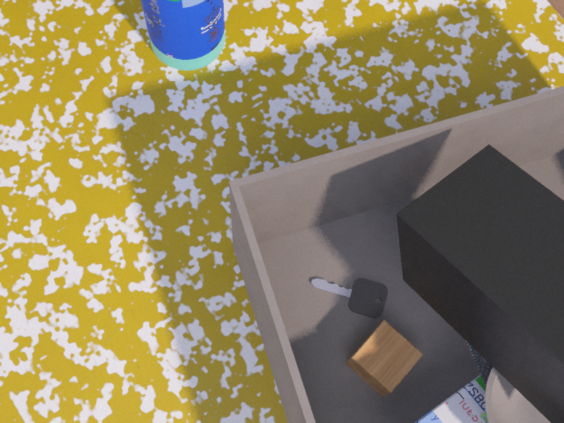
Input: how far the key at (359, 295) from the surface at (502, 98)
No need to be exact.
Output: It's about 0.18 m.
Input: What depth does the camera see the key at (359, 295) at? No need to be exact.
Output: The camera is 0.49 m from the key at (359, 295).
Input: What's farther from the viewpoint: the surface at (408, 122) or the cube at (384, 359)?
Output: The surface at (408, 122) is the farther one.
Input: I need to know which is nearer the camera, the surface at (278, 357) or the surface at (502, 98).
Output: The surface at (278, 357) is nearer.
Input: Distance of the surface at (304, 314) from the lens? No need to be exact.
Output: 0.48 m from the camera.
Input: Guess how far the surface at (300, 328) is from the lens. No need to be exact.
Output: 0.48 m, roughly.
